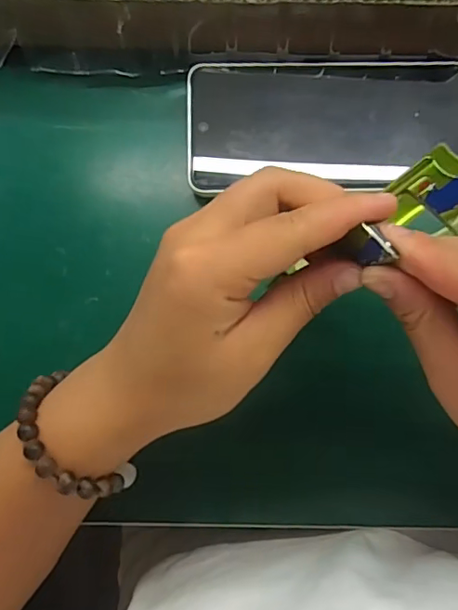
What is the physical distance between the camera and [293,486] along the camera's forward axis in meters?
0.317

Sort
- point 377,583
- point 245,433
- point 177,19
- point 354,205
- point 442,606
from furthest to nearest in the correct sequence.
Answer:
1. point 245,433
2. point 177,19
3. point 377,583
4. point 442,606
5. point 354,205

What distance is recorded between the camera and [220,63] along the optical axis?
0.980 feet

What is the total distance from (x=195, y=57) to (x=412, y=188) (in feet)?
0.571

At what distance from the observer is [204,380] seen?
19.2 centimetres

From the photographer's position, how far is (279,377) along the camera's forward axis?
316 mm

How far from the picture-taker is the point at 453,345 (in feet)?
0.594

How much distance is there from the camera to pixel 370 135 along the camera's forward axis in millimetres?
288

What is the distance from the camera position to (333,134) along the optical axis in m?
0.290

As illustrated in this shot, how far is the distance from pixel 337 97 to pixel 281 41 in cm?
4.5

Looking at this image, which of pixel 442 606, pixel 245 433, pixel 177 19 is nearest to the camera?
pixel 442 606

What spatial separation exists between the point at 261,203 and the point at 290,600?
0.170m

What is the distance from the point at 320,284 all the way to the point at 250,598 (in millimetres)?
146

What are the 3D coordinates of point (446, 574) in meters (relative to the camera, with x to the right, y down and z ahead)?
(0.100, 0.123, 0.237)

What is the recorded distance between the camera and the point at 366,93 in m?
0.292

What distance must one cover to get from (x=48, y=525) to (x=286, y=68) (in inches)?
10.70

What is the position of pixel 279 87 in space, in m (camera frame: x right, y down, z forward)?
(0.030, -0.128, 0.295)

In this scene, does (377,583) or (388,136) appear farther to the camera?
(388,136)

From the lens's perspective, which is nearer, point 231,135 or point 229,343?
point 229,343

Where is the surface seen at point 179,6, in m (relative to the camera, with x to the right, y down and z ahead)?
(-0.026, -0.161, 0.272)

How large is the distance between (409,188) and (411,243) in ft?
0.096

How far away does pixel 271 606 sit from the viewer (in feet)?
0.741

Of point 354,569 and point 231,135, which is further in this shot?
point 231,135
